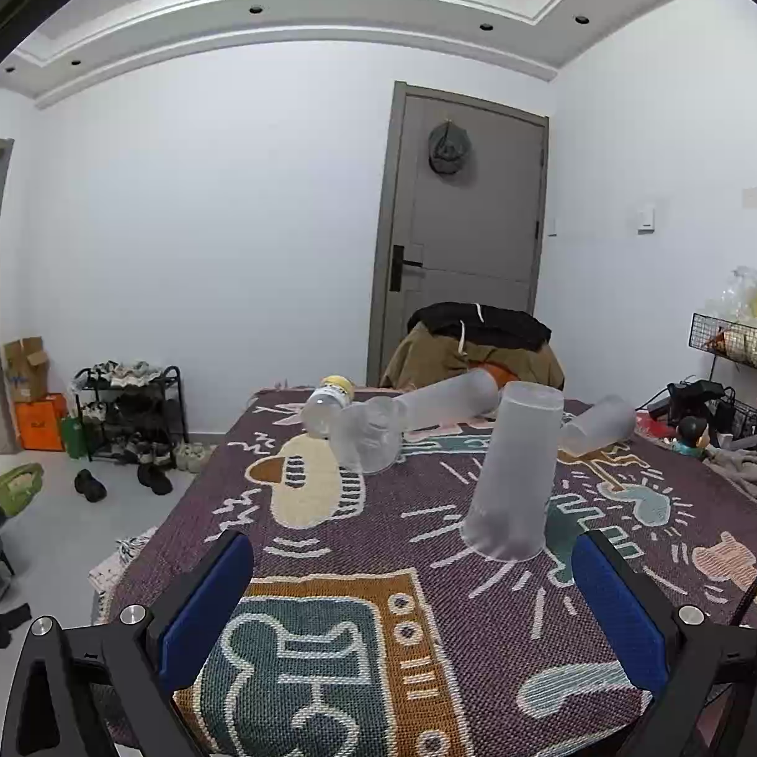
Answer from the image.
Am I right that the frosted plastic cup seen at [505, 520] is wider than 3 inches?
No

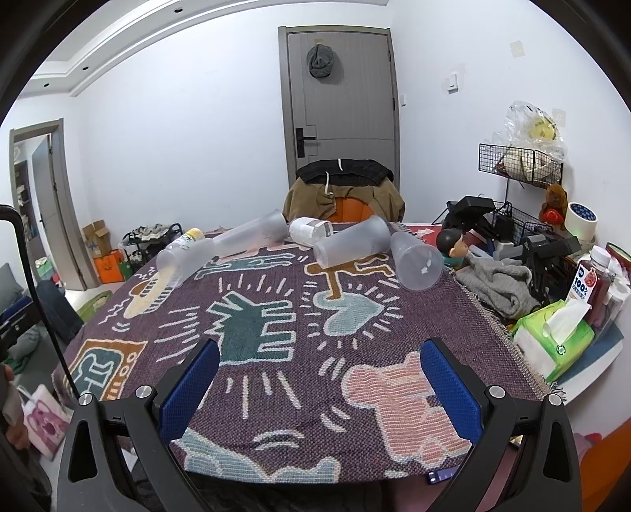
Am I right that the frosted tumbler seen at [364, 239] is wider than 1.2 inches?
Yes

